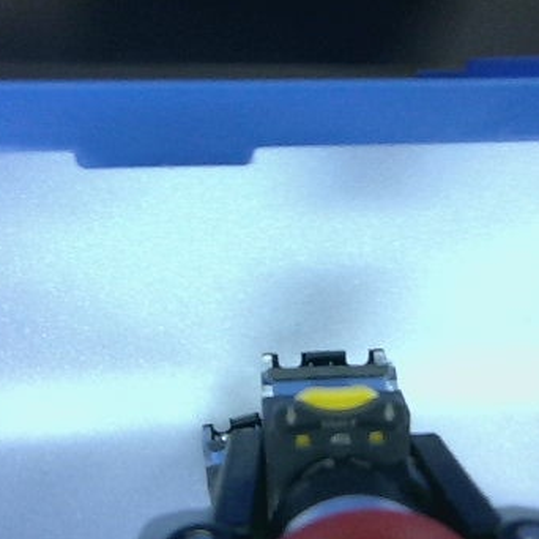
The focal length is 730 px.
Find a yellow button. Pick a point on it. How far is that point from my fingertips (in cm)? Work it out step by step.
Where the fingertips would meet: at (337, 482), depth: about 16.0 cm
Yellow button: at (322, 397), depth: about 15.0 cm
Forward = object depth - fingertip depth = 15.0 - 16.0 = -1.0 cm
Right of the fingertips: about -0.4 cm
Down from the fingertips: about -2.1 cm
Straight-line distance = sqrt(forward^2 + right^2 + down^2) = sqrt((-1.0)^2 + (-0.4)^2 + (-2.1)^2) = 2.4 cm
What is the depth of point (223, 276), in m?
0.249
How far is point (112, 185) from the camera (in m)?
0.239
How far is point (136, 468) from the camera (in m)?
0.255
